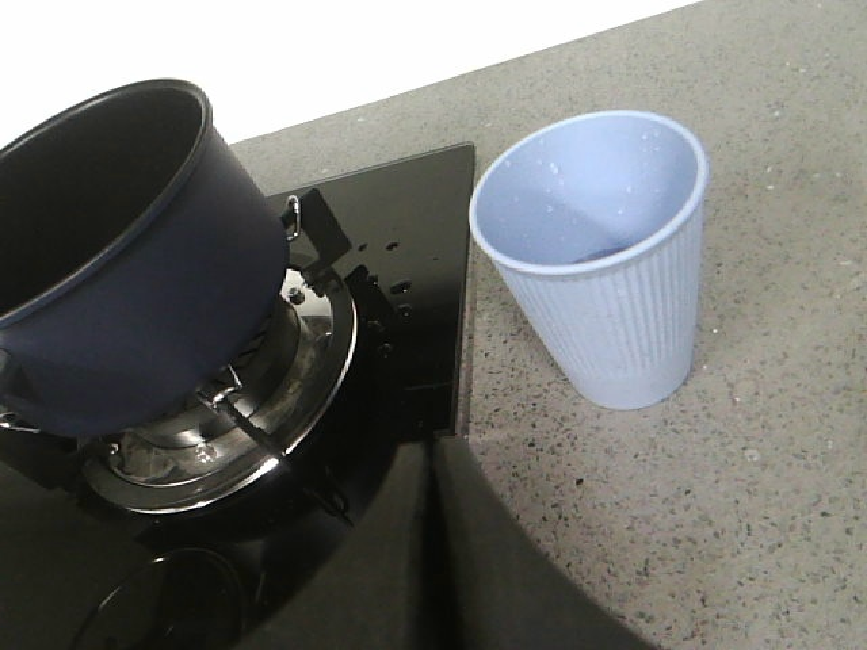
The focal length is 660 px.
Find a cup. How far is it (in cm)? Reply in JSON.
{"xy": [585, 215], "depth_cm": 29.0}
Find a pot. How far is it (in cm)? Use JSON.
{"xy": [145, 251], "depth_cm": 25.4}
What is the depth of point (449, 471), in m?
0.10
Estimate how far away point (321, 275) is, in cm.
40.5
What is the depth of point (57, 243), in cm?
36.0
